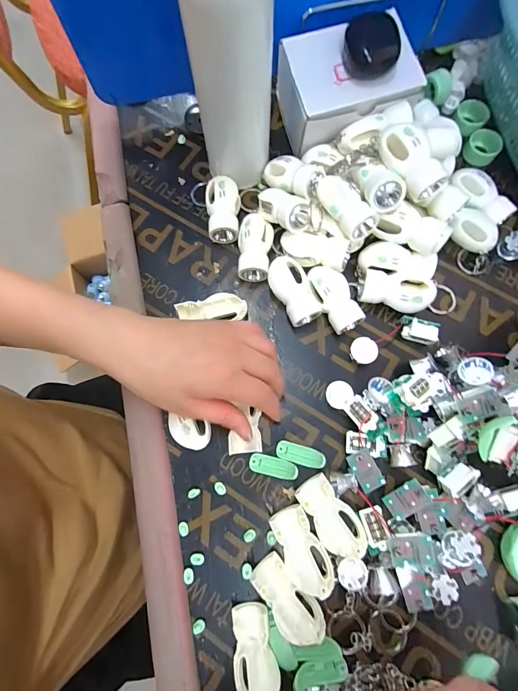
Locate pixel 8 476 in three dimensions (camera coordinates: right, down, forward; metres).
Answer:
(-0.195, 0.102, 0.256)

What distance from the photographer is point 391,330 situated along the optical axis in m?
0.33

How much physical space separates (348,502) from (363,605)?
78mm

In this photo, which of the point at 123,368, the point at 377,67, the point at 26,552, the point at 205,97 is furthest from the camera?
the point at 205,97

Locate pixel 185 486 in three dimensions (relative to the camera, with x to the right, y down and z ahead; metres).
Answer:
(-0.066, 0.125, 0.297)

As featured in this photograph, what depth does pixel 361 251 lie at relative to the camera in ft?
1.08

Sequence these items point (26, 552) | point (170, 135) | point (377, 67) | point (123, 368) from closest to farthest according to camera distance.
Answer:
point (123, 368)
point (26, 552)
point (377, 67)
point (170, 135)

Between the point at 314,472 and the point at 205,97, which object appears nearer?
the point at 314,472

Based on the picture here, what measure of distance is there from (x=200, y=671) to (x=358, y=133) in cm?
48.2

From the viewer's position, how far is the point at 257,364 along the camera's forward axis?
252mm

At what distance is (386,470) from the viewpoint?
298 millimetres

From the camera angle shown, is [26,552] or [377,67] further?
[377,67]

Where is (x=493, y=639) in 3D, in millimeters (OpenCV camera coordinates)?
(181, 228, 265)

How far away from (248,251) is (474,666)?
1.146ft

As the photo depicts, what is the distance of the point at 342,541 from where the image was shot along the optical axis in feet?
0.90

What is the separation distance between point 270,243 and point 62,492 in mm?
303

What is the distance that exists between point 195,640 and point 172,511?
0.320ft

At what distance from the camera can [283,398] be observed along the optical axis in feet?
1.02

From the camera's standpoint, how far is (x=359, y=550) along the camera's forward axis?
0.889ft

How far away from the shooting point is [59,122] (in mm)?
1529

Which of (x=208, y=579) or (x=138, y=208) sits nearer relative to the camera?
(x=208, y=579)

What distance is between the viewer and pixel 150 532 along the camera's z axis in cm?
27.5

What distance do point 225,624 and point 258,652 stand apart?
31 mm
